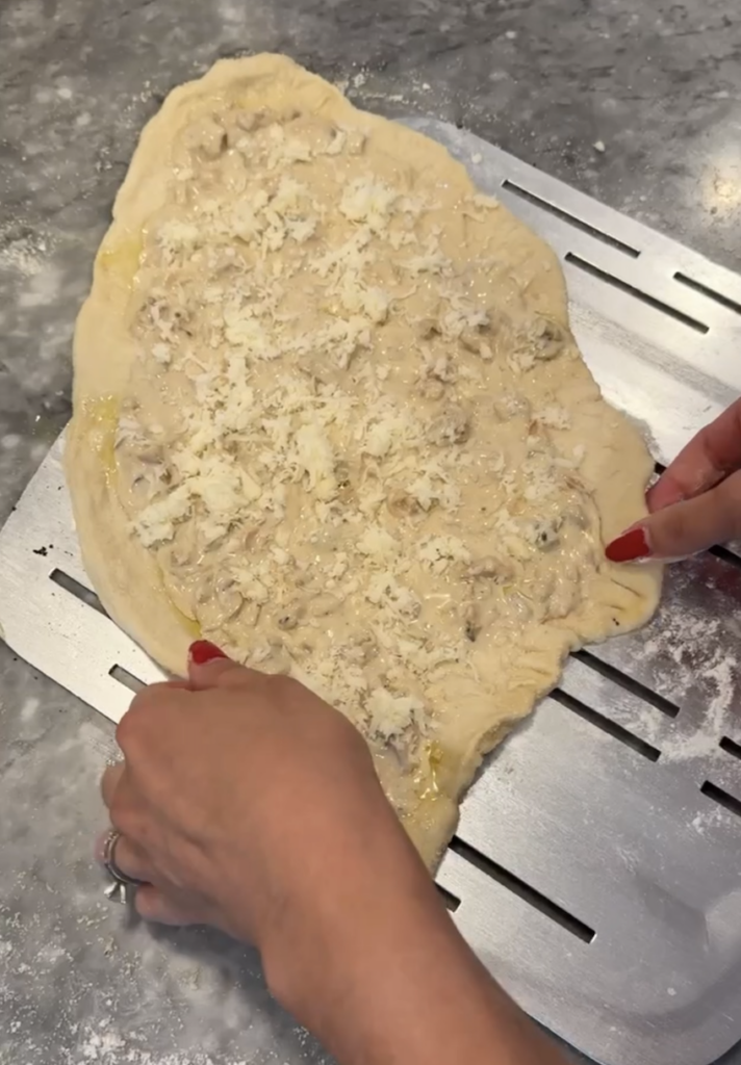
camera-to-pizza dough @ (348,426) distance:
22.5 in.
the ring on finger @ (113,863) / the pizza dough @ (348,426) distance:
7.5 in.
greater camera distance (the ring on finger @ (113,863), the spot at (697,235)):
The spot at (697,235).
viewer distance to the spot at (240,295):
23.1 in.
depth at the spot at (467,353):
23.0 in.
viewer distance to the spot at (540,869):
21.3 in.
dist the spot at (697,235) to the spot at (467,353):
5.1 in.
